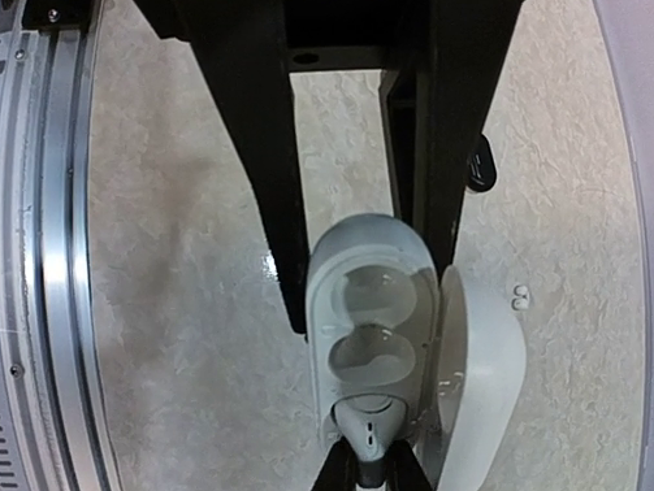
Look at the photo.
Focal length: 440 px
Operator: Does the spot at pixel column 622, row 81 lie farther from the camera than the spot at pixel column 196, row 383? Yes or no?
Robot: Yes
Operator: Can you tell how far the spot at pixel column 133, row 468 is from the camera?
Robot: Approximately 328 mm
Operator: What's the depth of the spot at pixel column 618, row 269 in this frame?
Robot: Approximately 528 mm
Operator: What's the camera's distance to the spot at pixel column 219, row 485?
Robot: Approximately 350 mm
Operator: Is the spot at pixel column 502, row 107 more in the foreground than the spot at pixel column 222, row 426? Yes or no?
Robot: No
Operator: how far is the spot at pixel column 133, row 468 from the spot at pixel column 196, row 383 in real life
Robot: Approximately 100 mm
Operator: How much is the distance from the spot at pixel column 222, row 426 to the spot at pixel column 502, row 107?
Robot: Approximately 452 mm
